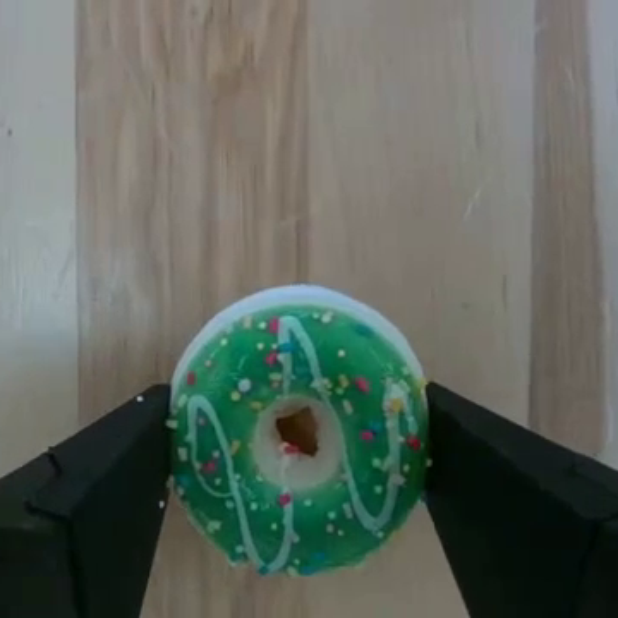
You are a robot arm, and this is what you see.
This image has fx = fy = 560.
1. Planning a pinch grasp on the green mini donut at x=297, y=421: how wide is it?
About 4.1 centimeters
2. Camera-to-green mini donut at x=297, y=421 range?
About 9.5 centimeters
